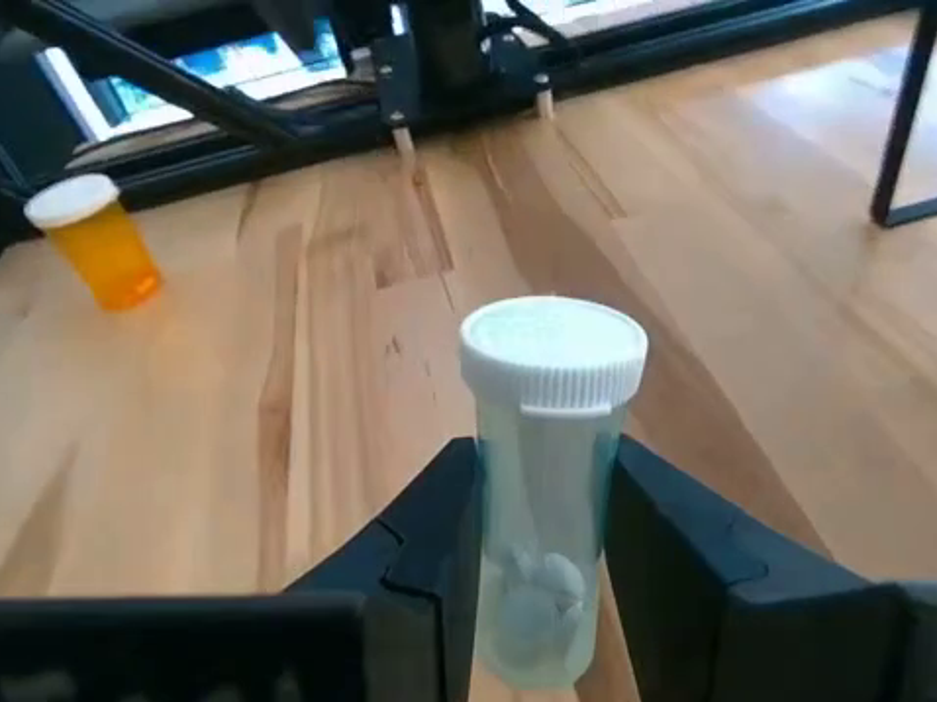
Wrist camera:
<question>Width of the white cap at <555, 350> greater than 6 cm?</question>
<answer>Nope</answer>
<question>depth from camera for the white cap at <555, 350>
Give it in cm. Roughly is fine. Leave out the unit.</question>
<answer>9</answer>
